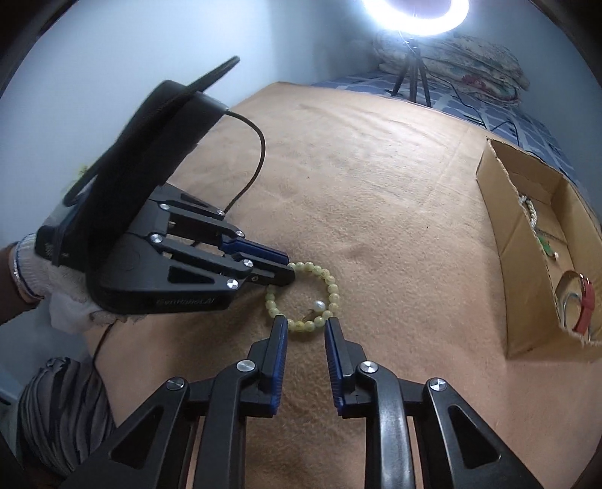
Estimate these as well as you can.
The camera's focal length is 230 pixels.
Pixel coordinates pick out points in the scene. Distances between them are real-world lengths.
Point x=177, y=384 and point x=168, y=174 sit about 8 cm from each other.
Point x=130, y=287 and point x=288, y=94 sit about 62 cm from each other.
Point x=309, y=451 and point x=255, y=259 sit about 14 cm from each other.
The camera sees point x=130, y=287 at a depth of 8 cm.
